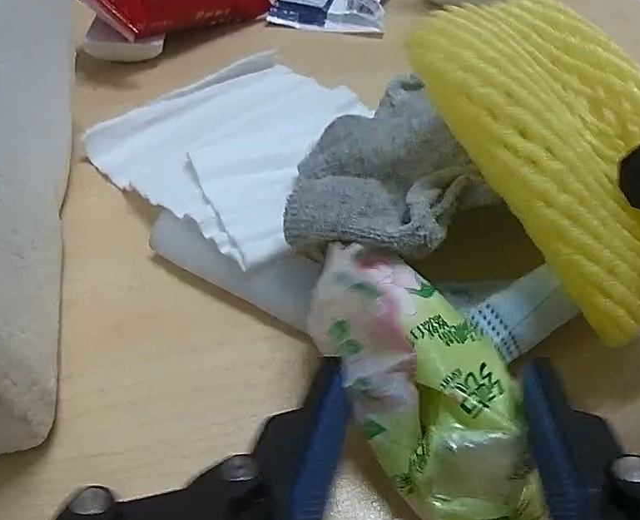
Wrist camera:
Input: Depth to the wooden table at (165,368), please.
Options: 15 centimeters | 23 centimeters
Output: 15 centimeters
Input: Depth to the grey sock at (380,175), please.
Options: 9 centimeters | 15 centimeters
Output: 15 centimeters
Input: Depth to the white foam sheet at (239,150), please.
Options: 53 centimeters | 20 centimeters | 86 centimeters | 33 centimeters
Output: 20 centimeters
